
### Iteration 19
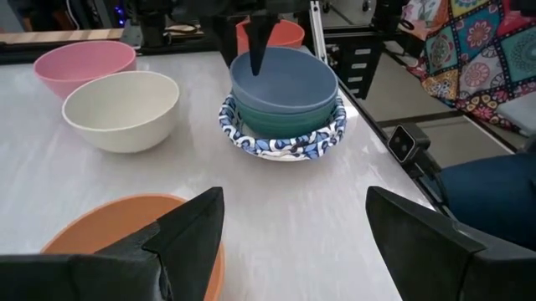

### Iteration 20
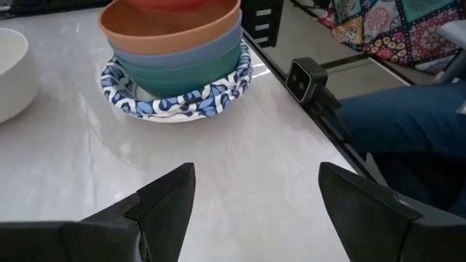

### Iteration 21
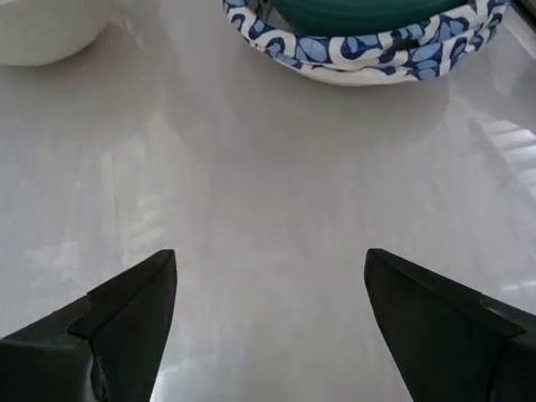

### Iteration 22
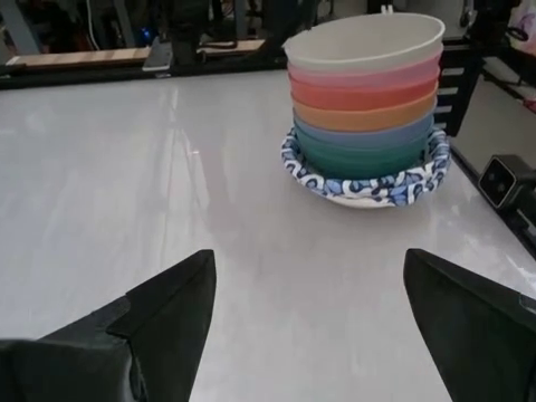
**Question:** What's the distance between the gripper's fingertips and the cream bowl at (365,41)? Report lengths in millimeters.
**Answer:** Approximately 375mm

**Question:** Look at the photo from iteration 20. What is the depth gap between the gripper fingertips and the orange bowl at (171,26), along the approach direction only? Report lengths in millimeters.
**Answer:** Approximately 239mm

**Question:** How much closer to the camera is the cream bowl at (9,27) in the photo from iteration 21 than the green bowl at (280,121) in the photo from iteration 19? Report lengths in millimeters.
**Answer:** 113mm

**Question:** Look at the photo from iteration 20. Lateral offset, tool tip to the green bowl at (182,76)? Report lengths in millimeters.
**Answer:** Left 66mm

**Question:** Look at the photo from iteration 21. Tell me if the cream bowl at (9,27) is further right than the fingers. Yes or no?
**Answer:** No

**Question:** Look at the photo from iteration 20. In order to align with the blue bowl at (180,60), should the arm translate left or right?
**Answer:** Left

